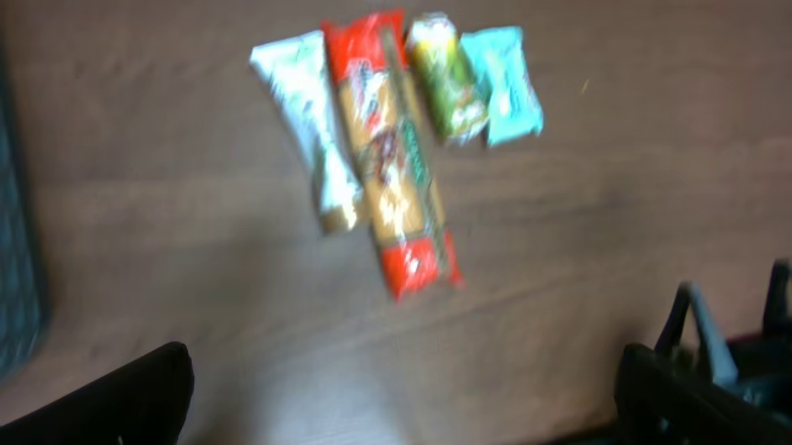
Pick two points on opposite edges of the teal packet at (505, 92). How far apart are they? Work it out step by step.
Physical size ≈ 13.0 cm
Edge pixels: (489, 28), (517, 136)
Size in the image = √((517 - 489)² + (136 - 28)²) = 112 px
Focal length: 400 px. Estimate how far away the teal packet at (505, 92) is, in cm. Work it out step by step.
Distance from the camera = focal length · physical size / size in the image = 400 · 13.0 / 112 = 46.4 cm
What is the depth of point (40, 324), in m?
0.369
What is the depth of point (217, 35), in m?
0.421
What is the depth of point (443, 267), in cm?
44.7
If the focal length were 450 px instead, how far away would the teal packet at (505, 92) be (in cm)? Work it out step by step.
Distance from the camera = focal length · physical size / size in the image = 450 · 13.0 / 112 = 52.2 cm
